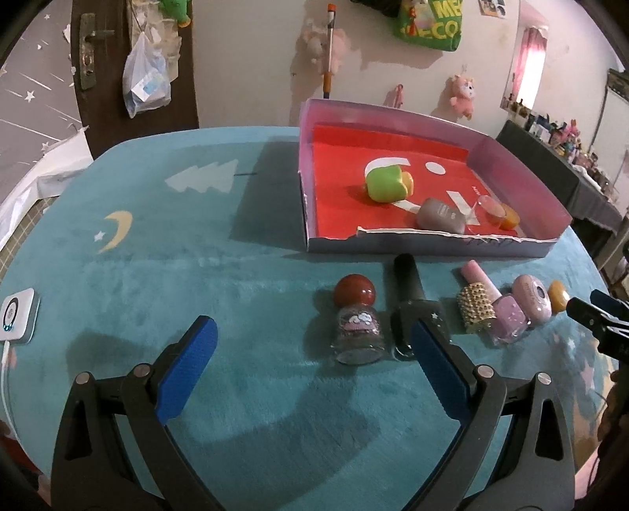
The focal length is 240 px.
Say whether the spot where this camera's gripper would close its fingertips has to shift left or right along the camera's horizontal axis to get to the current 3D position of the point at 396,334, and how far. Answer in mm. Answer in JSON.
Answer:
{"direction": "right", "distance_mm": 51}

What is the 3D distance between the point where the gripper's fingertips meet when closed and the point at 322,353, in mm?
27

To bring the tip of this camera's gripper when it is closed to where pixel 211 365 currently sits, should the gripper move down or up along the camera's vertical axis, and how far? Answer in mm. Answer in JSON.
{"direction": "down", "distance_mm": 33}

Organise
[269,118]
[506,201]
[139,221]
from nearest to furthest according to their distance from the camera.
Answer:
[139,221]
[506,201]
[269,118]

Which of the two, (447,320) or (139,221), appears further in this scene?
(139,221)

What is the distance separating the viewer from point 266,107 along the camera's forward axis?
109.8 cm

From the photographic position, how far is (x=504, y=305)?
0.14 metres

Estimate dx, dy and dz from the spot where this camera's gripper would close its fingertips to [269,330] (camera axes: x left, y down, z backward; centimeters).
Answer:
(2.6, 1.4, -1.2)

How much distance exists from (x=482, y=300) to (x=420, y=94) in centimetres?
129.7

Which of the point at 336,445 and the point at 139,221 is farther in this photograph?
the point at 139,221

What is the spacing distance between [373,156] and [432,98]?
3.702ft

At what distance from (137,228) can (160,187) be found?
0.07 m

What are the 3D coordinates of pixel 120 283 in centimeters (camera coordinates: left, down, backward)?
(15.6, 2.7, -15.1)

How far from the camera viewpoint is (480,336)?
0.465 ft

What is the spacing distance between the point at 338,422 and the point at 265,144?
1.103 ft

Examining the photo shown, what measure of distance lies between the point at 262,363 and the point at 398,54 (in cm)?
133.5

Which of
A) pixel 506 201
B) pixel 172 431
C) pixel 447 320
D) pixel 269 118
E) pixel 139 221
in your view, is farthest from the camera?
pixel 269 118

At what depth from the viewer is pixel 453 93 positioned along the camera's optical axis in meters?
0.93

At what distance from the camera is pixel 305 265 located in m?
0.18

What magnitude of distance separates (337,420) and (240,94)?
1351 mm

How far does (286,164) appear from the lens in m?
0.28

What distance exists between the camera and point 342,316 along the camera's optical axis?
128 millimetres

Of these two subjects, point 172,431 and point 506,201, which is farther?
point 506,201

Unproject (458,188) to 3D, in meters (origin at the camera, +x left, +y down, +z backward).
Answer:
(-0.199, -0.086, -0.280)

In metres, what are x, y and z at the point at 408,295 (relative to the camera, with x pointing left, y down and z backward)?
(-0.063, 0.029, -0.150)

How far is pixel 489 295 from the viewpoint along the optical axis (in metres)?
0.15

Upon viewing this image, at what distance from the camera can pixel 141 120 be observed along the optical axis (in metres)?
0.64
